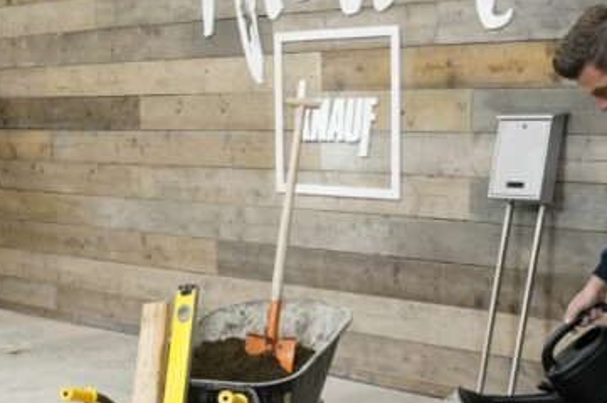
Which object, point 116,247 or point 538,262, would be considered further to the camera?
point 116,247

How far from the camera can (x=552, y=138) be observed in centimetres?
421

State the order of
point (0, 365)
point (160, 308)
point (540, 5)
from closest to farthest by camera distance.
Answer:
point (160, 308) < point (540, 5) < point (0, 365)

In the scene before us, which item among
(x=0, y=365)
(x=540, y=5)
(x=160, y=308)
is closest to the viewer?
(x=160, y=308)

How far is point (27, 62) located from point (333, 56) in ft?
8.13

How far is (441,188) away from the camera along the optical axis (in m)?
4.72

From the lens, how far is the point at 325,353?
10.7 feet

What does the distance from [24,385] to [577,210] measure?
8.49 ft

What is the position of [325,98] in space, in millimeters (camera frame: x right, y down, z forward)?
(100, -465, 5143)

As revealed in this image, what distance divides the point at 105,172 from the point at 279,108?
58.1 inches

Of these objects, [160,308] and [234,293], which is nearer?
[160,308]

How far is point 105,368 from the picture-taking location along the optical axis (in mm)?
5441

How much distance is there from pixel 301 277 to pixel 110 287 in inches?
61.2

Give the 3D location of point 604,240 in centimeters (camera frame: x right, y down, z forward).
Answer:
(113, 15, 421)

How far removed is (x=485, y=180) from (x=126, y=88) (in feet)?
7.84

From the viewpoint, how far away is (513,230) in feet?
14.7

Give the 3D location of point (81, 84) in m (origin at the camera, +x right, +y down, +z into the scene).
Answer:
(-1.26, -0.66, 6.47)

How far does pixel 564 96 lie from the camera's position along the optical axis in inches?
168

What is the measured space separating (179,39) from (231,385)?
317 centimetres

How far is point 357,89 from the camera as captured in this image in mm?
4997

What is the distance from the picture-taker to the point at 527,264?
4449mm

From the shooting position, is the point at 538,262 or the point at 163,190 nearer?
the point at 538,262

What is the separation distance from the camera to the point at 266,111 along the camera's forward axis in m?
5.42
